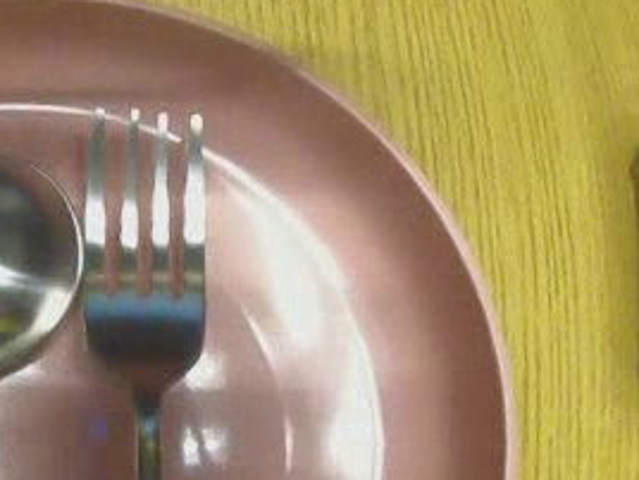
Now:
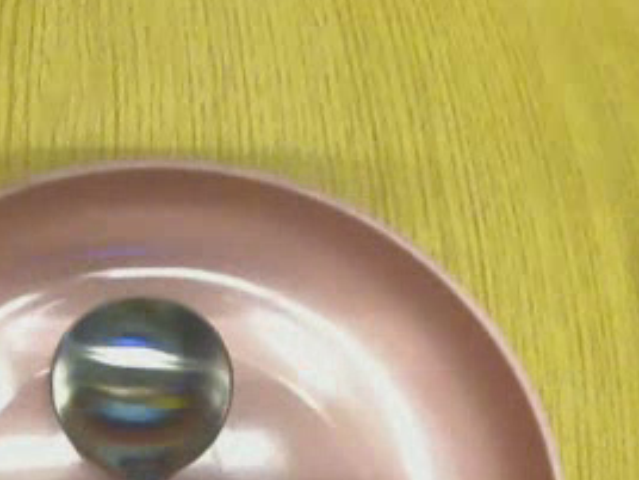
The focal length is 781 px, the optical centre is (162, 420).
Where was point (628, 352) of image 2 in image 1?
[587, 259]
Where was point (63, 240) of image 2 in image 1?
out of view
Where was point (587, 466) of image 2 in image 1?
[536, 386]
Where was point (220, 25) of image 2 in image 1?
out of view
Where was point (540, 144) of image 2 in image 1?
[496, 27]
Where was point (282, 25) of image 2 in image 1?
out of view
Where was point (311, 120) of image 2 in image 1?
out of view
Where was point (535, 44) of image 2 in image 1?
out of view
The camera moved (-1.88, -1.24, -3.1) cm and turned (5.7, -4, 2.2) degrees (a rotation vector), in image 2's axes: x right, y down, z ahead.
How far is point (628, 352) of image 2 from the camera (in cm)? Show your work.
Same point in image 1: (587, 259)
Lens distortion: too large to triangulate
Depth by eye ≈ 21.6 cm
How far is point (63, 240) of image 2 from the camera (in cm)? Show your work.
Same point in image 1: out of view, so can't triangulate
Depth by eye ≈ 18.0 cm
